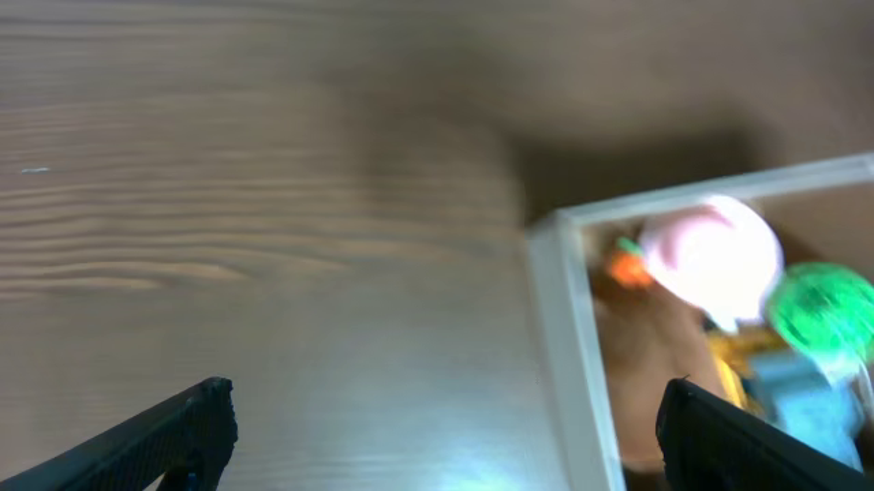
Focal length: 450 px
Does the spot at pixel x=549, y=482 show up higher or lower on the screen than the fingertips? Lower.
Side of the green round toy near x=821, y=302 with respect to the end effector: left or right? Right.
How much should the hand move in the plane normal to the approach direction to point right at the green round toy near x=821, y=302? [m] Right 0.219 m, then down 0.067 m.
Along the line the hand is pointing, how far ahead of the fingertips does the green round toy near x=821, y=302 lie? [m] 0.142 m.
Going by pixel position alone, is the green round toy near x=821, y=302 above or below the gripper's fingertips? Above.
